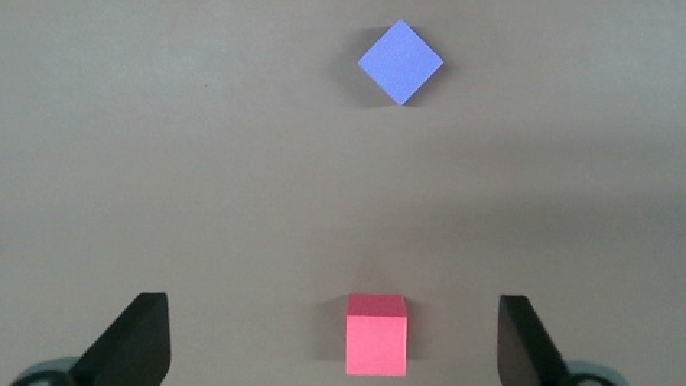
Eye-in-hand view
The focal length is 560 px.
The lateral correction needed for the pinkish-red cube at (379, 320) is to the right.
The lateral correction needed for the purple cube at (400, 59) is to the right.
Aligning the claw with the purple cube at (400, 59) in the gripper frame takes 4.1 centimeters right and 8.3 centimeters up.
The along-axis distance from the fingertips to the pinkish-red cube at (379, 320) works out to 37.6 centimeters.
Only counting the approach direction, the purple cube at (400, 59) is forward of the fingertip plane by 39.0 centimeters.
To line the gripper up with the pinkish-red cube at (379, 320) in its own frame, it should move 2.0 centimeters right and 17.4 centimeters down.
